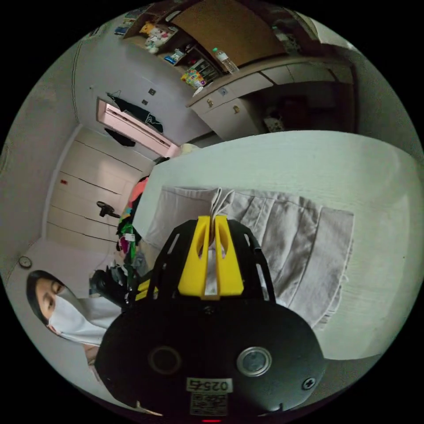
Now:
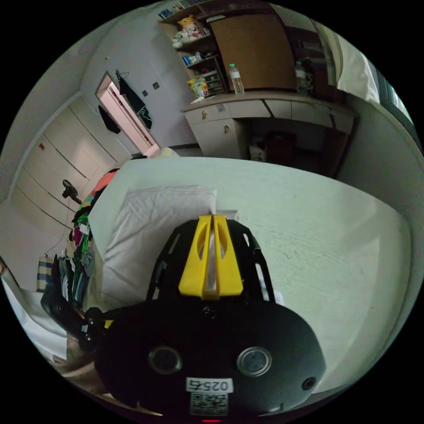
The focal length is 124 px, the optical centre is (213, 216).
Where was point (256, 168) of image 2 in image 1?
[271, 140]
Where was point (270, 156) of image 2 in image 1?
[286, 123]
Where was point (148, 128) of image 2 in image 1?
[161, 132]
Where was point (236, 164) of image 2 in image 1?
[253, 142]
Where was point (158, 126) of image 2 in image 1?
[170, 127]
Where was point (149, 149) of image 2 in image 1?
[168, 150]
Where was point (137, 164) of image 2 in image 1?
[164, 167]
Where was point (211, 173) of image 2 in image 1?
[232, 156]
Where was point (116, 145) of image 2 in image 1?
[137, 157]
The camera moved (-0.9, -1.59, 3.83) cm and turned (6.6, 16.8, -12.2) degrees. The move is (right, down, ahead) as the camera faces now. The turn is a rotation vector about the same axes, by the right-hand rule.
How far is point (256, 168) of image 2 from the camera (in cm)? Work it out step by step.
Match in image 1: (271, 140)
Lens distortion: too large to triangulate
Estimated depth ≈ 29.6 cm
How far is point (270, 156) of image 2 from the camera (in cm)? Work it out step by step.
Match in image 1: (286, 123)
Lens distortion: too large to triangulate
Estimated depth ≈ 126.2 cm
